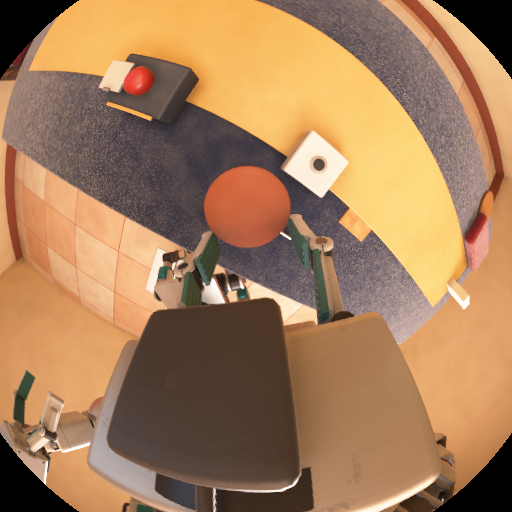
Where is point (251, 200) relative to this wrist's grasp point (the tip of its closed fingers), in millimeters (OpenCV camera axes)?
(-1, -36, -10)

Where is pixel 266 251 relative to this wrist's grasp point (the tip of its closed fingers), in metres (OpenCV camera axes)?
(0.026, 0.004, 0.238)

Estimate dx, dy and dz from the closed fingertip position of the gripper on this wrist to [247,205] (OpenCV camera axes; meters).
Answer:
(-0.005, -0.032, -0.008)

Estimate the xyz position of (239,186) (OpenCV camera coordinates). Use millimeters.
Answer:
(-14, -60, 155)

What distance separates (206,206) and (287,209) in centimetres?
7.5

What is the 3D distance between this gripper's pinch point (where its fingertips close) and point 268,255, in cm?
24.6

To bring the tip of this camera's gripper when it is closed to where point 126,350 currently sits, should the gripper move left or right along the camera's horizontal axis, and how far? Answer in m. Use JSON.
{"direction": "left", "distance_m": 0.046}

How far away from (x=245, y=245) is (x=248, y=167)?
0.08m

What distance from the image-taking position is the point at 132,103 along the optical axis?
18.1cm

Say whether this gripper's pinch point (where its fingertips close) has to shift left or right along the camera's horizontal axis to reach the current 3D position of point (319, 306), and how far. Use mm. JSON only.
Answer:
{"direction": "right", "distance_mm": 32}

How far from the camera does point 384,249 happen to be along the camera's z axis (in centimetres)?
42.0

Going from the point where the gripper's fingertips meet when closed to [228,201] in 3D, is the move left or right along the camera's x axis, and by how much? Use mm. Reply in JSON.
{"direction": "left", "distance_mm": 22}

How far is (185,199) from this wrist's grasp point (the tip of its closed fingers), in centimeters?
23.7

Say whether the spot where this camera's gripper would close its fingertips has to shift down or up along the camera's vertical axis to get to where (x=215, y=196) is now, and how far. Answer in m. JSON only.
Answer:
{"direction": "up", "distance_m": 0.039}

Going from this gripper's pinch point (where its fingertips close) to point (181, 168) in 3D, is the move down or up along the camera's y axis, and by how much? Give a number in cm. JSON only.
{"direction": "up", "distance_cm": 15.0}

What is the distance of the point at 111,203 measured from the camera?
0.33 metres

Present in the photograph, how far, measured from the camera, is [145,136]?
0.26 m

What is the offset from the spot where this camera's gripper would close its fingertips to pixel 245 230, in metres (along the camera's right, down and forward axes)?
(-0.007, -0.011, 0.006)

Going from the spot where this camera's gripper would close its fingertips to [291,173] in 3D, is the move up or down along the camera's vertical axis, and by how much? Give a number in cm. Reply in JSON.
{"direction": "up", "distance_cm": 12.5}

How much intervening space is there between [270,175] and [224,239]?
75 mm
